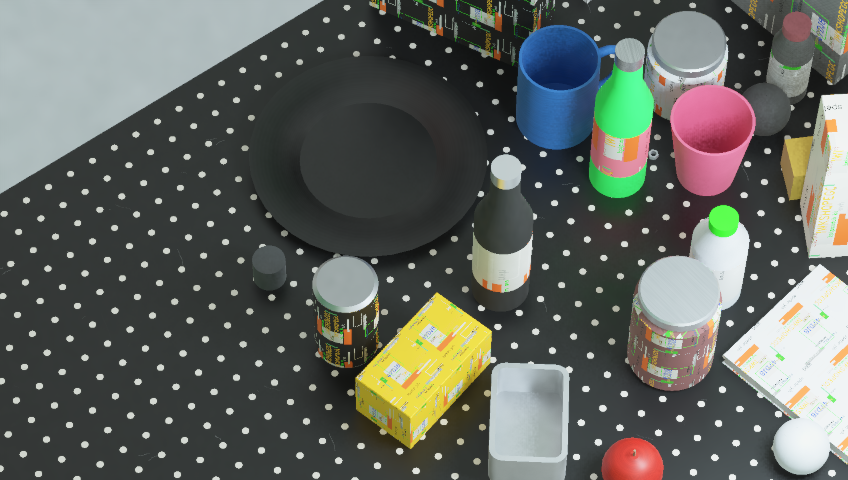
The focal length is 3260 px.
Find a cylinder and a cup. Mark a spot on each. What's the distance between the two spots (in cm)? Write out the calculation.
Cylinder: pixel (269, 268), depth ≈ 335.8 cm
Cup: pixel (710, 137), depth ≈ 346.1 cm
Gap in the image plane ≈ 48.4 cm
Depth gap = 346.1 - 335.8 = 10.3 cm
Straight-line distance = √(gap in the image plane² + depth gap²) = √(48.4² + 10.3²) = 49.5 cm
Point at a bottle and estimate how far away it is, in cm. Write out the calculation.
Position in the image: (502, 240)
Edge pixels: (473, 232), (532, 234)
Apparent size = √((532 - 473)² + (234 - 232)²) = 59 px
Real size ≈ 5.9 cm
Depth = focal length · real size / apparent size = 3260 · 5.9 / 59 = 326.0 cm
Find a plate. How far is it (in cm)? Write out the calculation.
Position in the image: (368, 156)
Edge pixels: (249, 156), (486, 156)
Apparent size = 486 - 249 = 237 px
Real size ≈ 25.1 cm
Depth = focal length · real size / apparent size = 3260 · 25.1 / 237 = 345.3 cm
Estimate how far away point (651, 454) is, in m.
3.228
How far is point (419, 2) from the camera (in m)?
3.519
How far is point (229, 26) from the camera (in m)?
4.607
